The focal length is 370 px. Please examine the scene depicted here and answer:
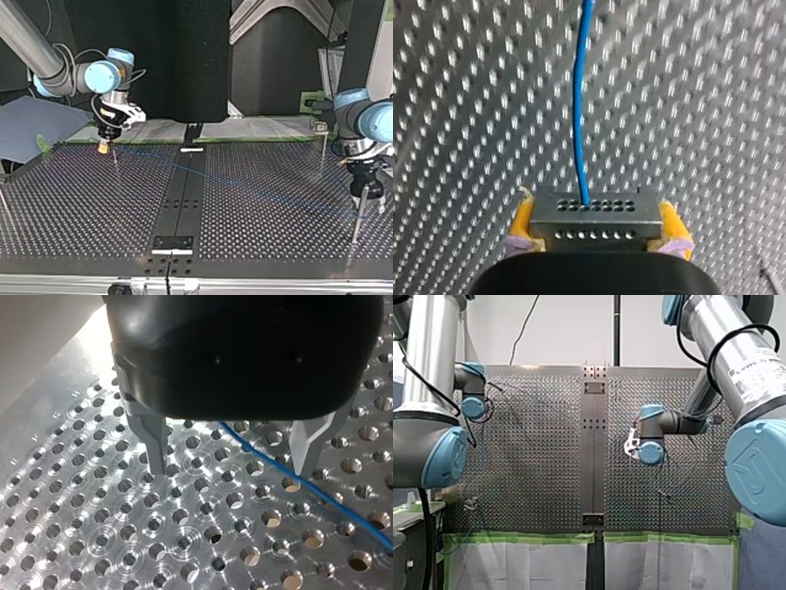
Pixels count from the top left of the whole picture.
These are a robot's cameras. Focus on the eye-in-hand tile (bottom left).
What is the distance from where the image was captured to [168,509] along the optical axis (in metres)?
0.191

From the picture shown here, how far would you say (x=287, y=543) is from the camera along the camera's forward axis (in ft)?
0.537

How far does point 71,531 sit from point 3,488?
0.064 meters

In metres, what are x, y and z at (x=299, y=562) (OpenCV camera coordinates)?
(0.044, 0.051, 0.158)

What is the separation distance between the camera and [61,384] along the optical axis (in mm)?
274

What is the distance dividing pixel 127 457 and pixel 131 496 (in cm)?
2.6

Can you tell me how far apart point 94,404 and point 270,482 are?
0.133 m

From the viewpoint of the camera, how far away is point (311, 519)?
0.167 m

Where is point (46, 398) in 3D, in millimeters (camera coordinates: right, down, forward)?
(-107, -31, 269)

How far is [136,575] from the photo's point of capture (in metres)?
0.176

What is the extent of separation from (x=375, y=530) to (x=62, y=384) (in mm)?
224

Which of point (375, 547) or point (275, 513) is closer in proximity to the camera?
point (375, 547)

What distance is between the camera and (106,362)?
0.896ft

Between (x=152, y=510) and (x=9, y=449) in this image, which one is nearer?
(x=152, y=510)

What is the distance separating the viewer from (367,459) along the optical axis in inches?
6.87

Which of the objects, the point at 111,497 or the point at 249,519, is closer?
the point at 249,519

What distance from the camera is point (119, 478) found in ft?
0.691

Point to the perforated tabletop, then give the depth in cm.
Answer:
(122, 540), 18.8 cm
